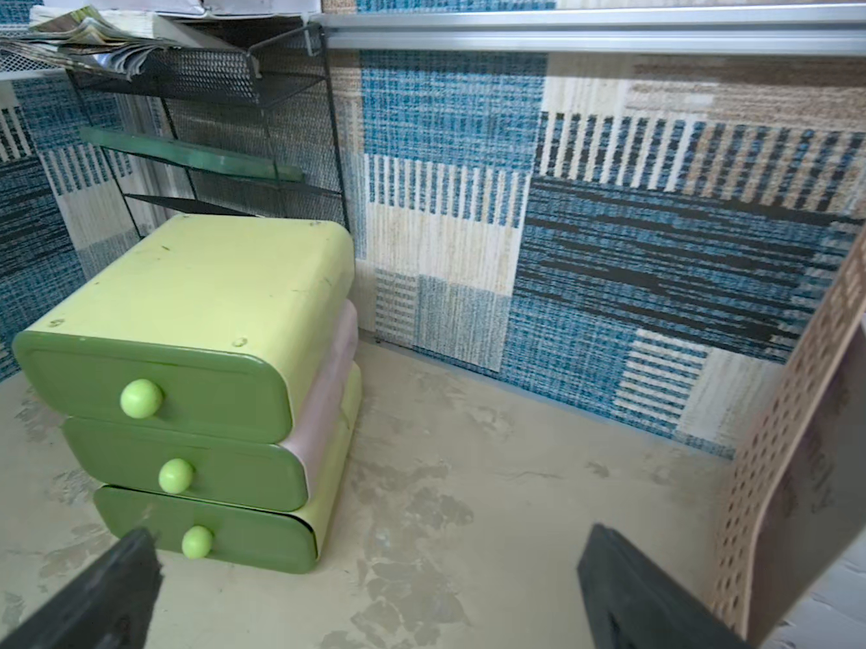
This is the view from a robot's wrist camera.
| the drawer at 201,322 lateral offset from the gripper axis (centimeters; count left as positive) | 12.0 |
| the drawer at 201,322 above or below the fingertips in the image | above |
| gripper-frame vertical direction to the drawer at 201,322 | down |
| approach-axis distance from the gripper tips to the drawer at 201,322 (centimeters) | 20.2 |
